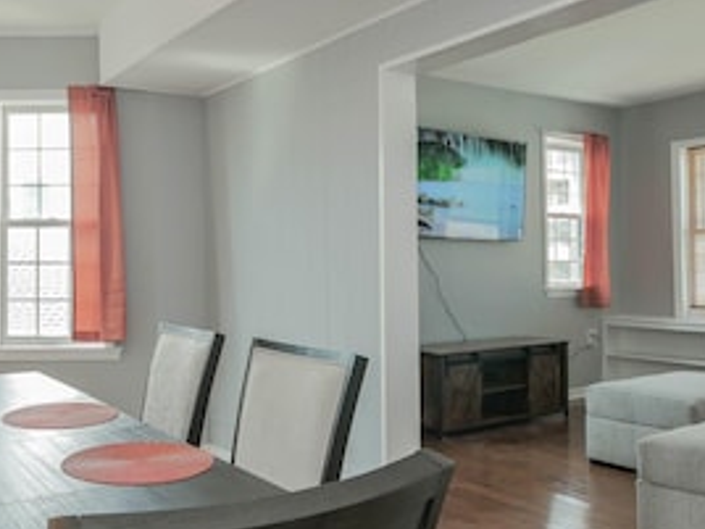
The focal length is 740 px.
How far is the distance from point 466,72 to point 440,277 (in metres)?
1.51

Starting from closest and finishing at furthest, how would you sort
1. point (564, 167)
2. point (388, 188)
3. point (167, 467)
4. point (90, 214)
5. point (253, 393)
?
point (167, 467), point (253, 393), point (388, 188), point (90, 214), point (564, 167)

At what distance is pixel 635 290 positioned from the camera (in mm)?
7076

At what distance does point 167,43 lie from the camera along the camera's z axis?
3.61 metres

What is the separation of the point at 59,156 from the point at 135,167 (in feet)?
1.61

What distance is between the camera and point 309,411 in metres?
1.87

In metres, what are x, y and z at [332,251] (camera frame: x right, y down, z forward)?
(-0.12, -0.07, 3.78)

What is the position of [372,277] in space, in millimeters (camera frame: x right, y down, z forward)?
(66, 61, 3542)

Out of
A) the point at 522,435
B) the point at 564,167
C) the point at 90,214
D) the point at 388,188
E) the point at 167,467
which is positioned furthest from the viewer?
the point at 564,167

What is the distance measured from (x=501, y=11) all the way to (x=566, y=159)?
407 cm

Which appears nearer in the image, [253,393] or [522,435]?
[253,393]

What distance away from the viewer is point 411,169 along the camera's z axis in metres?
3.54

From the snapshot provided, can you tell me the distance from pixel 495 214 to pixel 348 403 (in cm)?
452

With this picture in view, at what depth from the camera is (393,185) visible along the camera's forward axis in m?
3.49

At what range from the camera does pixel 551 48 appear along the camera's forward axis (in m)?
5.08

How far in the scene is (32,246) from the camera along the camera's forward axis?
4.40 metres

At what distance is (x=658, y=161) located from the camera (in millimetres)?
6973

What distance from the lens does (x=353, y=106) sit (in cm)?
363

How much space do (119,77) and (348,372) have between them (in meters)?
3.09

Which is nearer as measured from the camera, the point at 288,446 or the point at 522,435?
the point at 288,446

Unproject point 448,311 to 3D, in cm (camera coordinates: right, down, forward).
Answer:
(67, 36, 584)

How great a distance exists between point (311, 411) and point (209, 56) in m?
2.60
